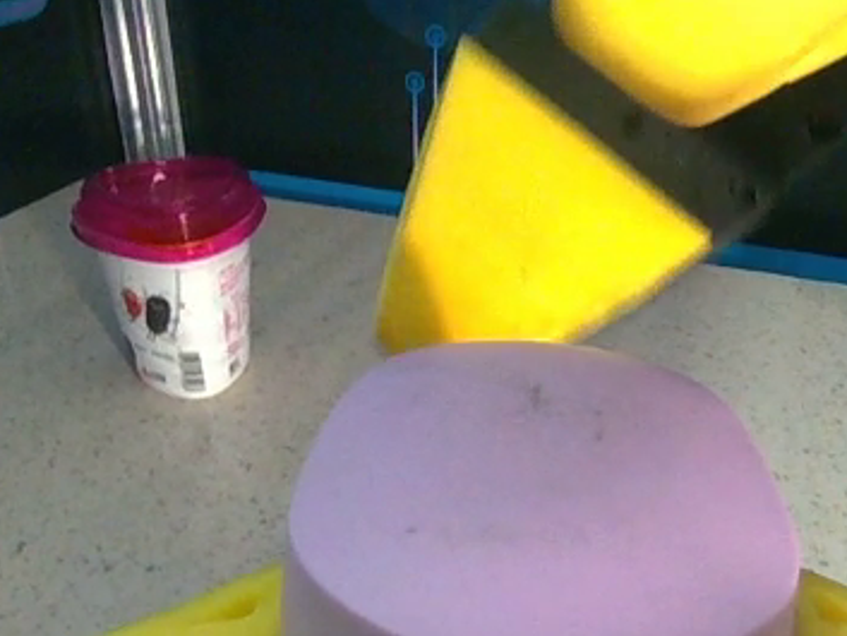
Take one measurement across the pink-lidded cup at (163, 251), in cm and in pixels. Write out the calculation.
Actual size ≈ 12.3 cm
Edge pixels: (149, 386), (174, 159)
Size in the image = √((174 − 149)² + (386 − 159)²) = 228 px
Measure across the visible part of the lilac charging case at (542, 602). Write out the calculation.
Actual size ≈ 3.4 cm
Edge pixels: (284, 602), (793, 602)
Size in the image = 793 − 284 = 509 px
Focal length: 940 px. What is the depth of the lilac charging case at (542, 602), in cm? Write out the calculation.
Depth = focal length × actual size / size in the image = 940 × 3.4 / 509 = 6.3 cm
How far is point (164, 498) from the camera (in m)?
0.43
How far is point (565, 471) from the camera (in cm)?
6.9
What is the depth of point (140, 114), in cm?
82.3
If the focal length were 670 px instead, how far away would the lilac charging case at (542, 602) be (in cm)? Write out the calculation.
Depth = focal length × actual size / size in the image = 670 × 3.4 / 509 = 4.5 cm
